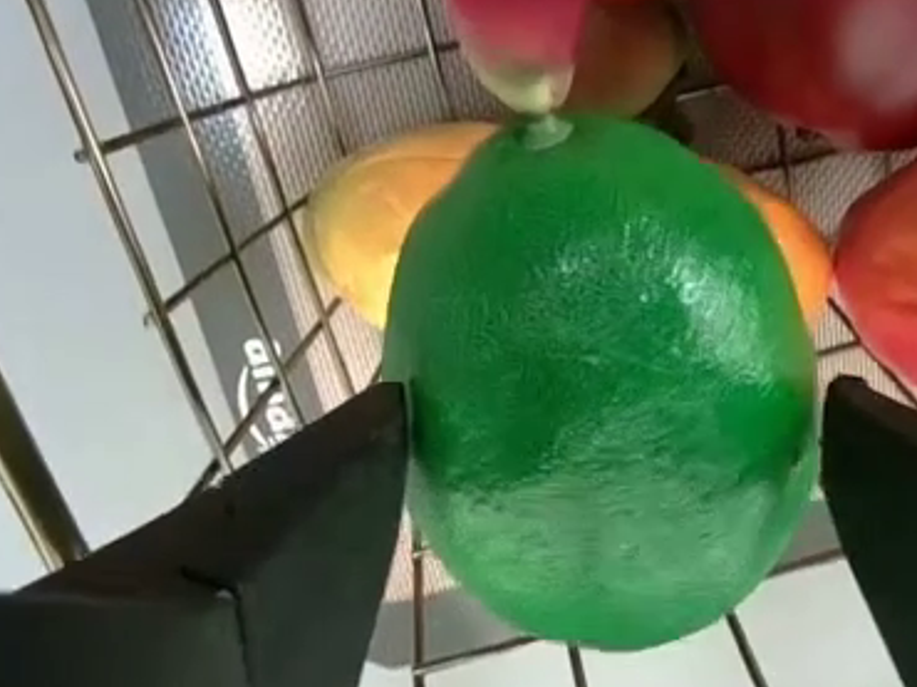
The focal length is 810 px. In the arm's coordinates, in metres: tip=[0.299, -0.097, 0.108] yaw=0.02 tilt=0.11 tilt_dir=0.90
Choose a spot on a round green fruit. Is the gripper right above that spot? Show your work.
Round green fruit: at (598, 380)
Spot straight below the gripper: (634, 423)
Offset right in the image ≈ -0.006 m
Offset up in the image ≈ 0.012 m
Image right, in the arm's axes = (cos(yaw), sin(yaw)) = (cos(0.02), sin(0.02)) = (1.000, 0.020)
Image up, in the arm's axes = (-sin(yaw), cos(yaw)) = (-0.020, 1.000)
Move = offset right · image right + offset up · image up = -0.006 · (1.000, 0.020) + 0.012 · (-0.020, 1.000) = (-0.006, 0.012) m
Goal = tip + move = (0.299, -0.097) + (-0.006, 0.012) = (0.293, -0.085) m
Distance to move = √((-0.006)² + 0.012²) = 0.013 m
Lined up (within 0.02 m)? 0.013 < 0.02, so yes
